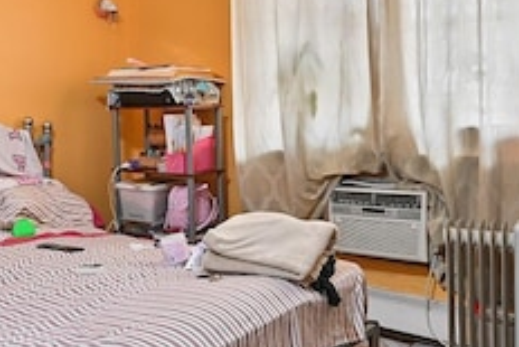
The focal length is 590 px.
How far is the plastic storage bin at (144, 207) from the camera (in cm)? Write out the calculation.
Endpoints: (116, 204), (167, 204)
Actual span ~ 29.5 cm
Span in the image = 167 - 116 = 51 px
Depth = focal length * actual span / span in the image = 590 * 29.5 / 51 = 341.3 cm
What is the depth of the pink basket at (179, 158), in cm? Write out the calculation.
Endpoints: (162, 158), (216, 156)
Actual span ~ 31.0 cm
Span in the image = sqrt((216 - 162)**2 + (158 - 156)**2) = 54 px
Depth = focal length * actual span / span in the image = 590 * 31.0 / 54 = 338.7 cm
